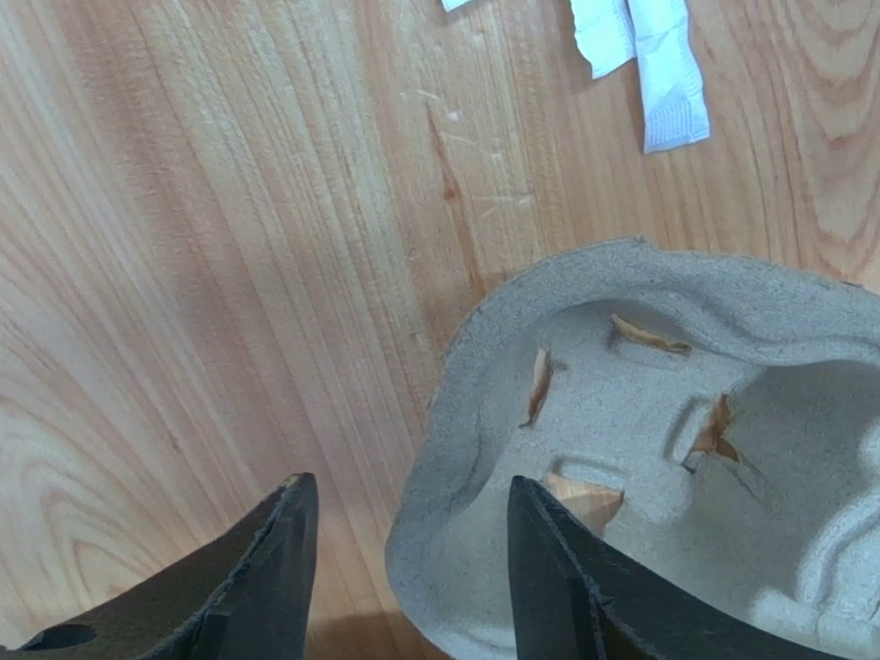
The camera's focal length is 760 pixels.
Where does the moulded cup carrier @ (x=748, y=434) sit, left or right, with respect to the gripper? Right, that's it.
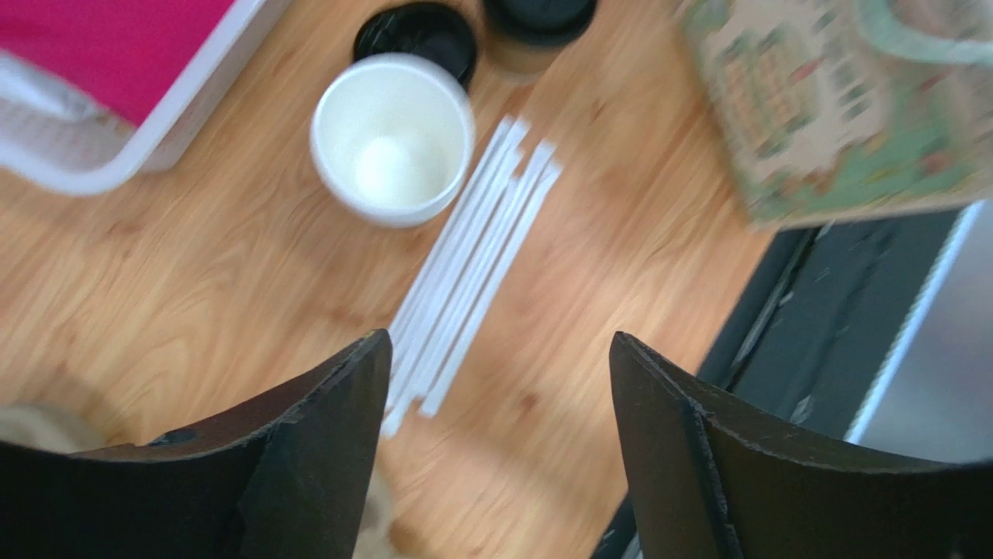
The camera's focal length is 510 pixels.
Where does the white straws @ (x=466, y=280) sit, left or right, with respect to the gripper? Left, that's it.
